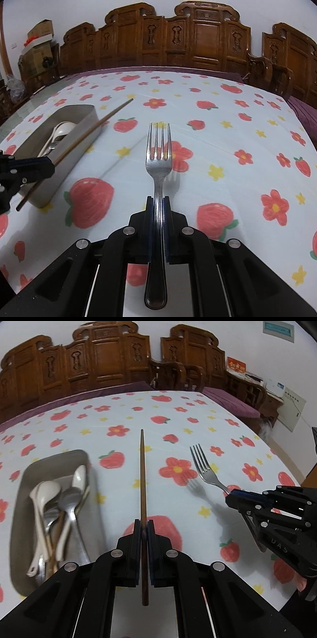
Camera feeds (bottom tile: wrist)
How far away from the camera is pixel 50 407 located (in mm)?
746

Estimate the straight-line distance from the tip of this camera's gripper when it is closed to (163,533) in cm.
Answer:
7.7

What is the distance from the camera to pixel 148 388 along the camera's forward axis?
928 mm

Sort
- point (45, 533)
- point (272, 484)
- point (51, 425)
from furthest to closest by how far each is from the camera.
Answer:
point (51, 425) > point (272, 484) > point (45, 533)

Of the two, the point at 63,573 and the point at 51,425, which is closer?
the point at 63,573

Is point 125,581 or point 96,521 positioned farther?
point 96,521

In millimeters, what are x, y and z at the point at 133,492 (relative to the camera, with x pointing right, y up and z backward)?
(-39, -21, -234)

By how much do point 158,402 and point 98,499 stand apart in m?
0.42

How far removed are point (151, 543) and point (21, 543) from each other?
0.604 feet

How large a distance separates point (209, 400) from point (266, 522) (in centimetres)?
62.6

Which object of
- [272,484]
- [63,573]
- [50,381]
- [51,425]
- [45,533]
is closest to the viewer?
[63,573]

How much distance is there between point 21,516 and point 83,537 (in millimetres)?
102

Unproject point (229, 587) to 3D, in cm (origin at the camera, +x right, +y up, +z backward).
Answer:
(3.7, -5.2, -5.4)

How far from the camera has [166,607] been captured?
13.0 cm

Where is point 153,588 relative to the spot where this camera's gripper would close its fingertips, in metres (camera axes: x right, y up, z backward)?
(0.010, -0.089, -0.017)

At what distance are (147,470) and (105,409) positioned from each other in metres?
0.31

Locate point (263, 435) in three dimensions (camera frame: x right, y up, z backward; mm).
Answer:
(1208, 508, -1358)

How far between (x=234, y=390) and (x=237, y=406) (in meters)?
0.48

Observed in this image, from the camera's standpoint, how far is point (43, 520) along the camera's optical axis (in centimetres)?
16.9

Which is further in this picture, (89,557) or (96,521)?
(96,521)

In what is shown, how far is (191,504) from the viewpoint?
230mm

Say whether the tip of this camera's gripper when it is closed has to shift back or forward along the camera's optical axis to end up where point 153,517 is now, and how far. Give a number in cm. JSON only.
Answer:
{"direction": "forward", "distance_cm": 8.1}

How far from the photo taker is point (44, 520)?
0.17 meters

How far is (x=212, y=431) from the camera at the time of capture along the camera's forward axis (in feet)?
1.27

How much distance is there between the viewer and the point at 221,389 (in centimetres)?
127.4

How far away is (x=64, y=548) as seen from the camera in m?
0.16

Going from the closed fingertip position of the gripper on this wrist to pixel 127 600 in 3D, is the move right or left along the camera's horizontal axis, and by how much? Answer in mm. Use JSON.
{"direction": "left", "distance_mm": 21}
